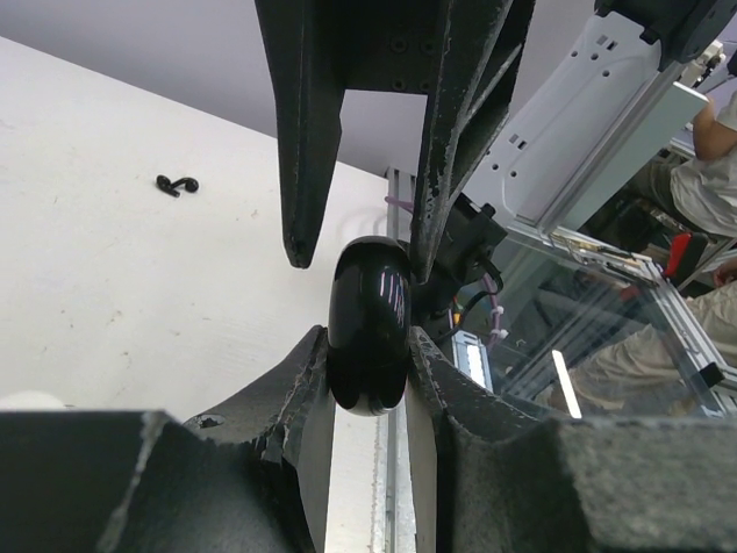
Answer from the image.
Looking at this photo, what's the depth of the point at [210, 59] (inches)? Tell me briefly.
Roughly 26.1 inches.

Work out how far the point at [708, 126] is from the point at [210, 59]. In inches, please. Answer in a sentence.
It comes to 55.2 inches.

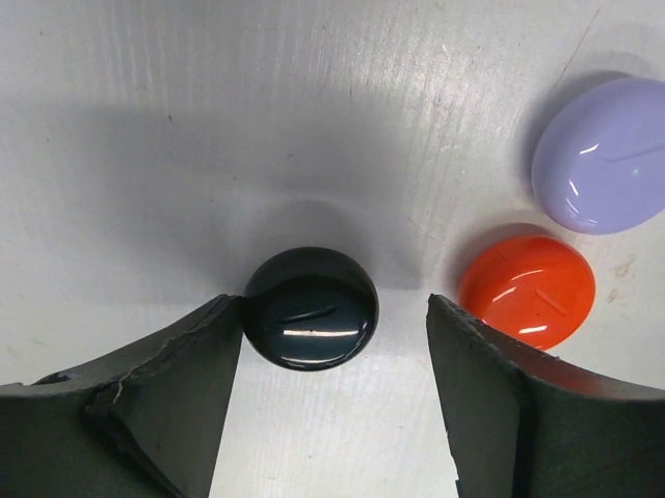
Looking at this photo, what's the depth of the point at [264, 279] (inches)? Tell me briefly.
Roughly 5.3 inches.

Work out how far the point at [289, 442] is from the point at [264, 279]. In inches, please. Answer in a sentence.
It comes to 4.0 inches.

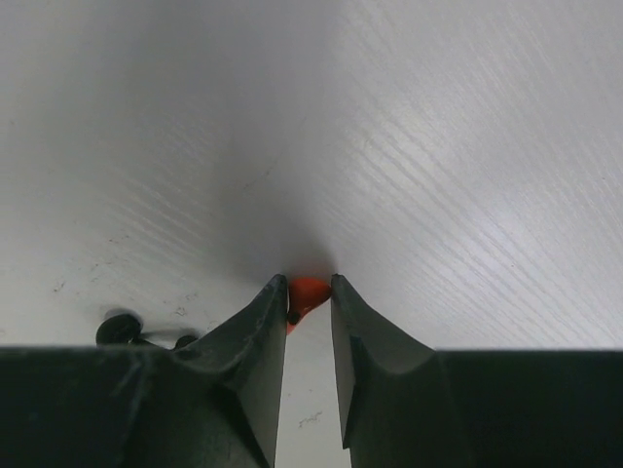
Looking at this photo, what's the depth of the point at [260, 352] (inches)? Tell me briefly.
Roughly 2.9 inches.

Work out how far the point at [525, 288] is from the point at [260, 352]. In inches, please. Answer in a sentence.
It comes to 5.3 inches.

